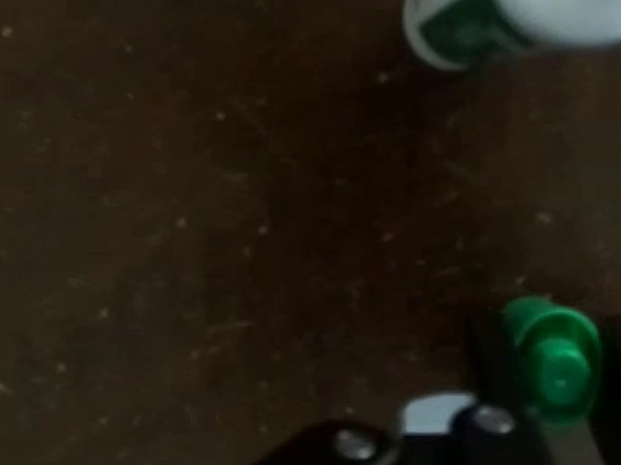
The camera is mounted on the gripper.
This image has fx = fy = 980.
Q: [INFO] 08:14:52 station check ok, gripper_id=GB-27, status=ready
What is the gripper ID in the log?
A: The gripper ID in the log is GB-27.
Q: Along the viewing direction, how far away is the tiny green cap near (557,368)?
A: about 0.153 m
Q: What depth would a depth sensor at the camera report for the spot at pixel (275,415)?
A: about 0.185 m
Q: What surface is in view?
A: It is a dark brown surface with small pale specks and scratches.
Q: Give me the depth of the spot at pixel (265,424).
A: about 0.186 m
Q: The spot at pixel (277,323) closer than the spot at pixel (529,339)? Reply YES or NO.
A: NO
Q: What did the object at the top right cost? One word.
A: Unknown
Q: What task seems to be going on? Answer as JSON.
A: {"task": "unclear, possibly handling a small green object with a gripper"}
